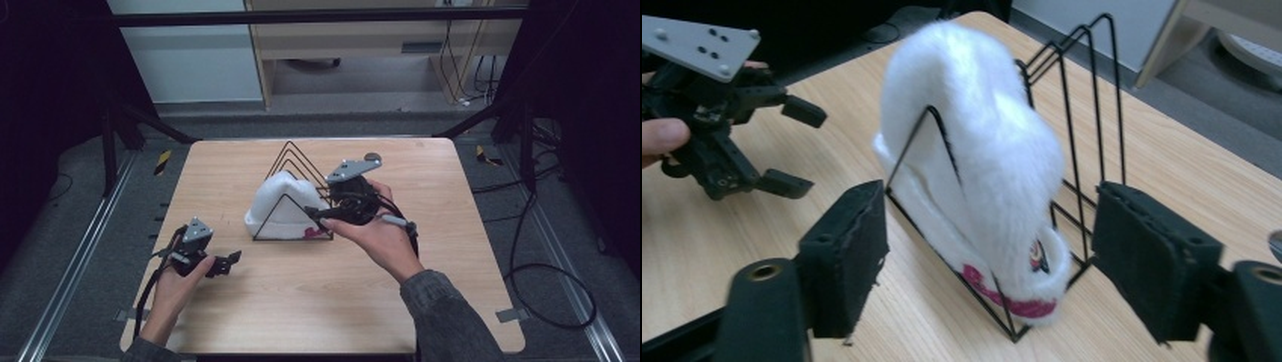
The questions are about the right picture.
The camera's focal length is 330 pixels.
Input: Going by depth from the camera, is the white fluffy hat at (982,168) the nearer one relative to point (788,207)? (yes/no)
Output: Yes.
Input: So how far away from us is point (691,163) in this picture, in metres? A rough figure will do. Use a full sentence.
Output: Point (691,163) appears at a camera distance of 0.24 metres.
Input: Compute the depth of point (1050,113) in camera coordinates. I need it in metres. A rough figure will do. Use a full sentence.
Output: The distance from the camera to point (1050,113) is 0.42 metres.
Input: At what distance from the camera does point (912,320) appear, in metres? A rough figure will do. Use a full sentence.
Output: Point (912,320) sits 0.27 metres from the camera.
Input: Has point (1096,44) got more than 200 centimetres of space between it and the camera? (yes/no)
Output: No.
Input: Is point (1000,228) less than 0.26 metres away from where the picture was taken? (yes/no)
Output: Yes.
